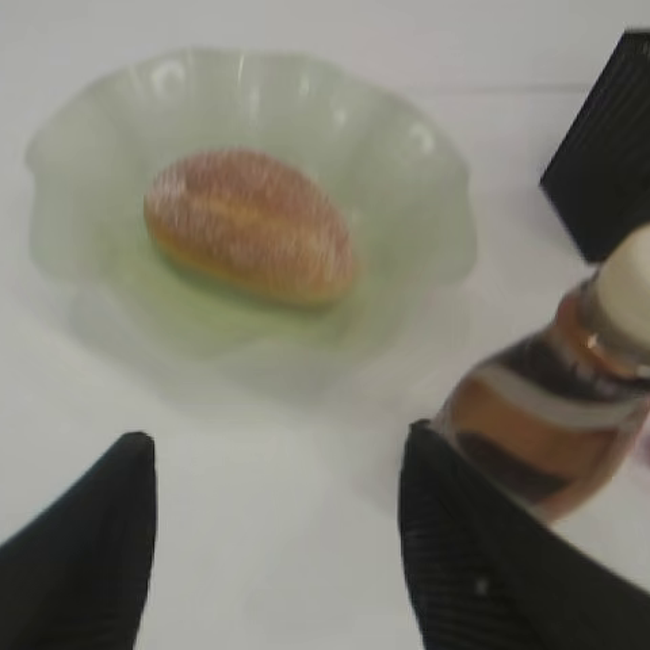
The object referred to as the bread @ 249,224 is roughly 10 centimeters long.
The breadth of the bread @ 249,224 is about 6 centimeters.
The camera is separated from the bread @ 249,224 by 30 centimeters.
